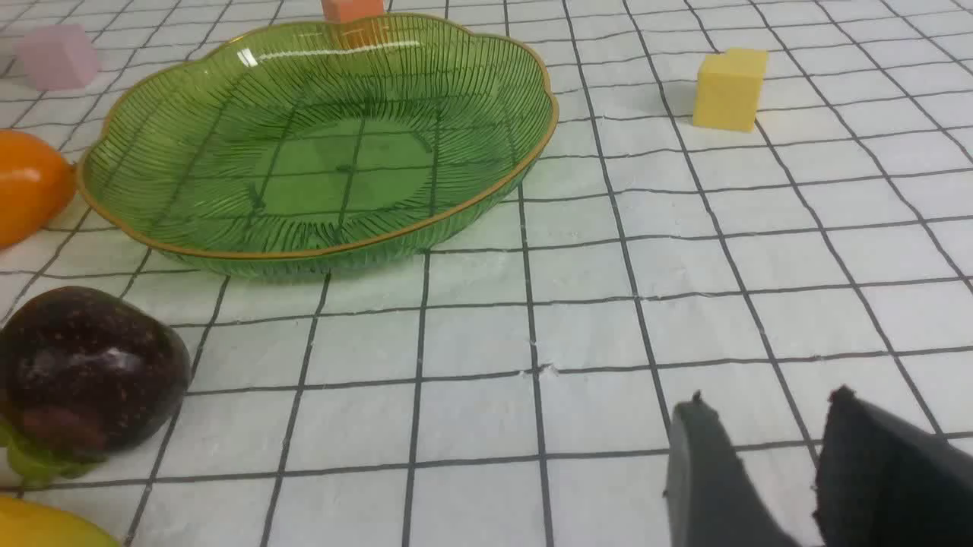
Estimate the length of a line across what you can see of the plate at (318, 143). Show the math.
Physical span ≈ 23.6 cm
Edge pixels: (81, 180), (557, 115)
Apparent span = √((557 − 81)² + (180 − 115)²) = 480 px
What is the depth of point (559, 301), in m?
0.307
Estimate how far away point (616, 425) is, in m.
0.256
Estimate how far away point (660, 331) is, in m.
0.289
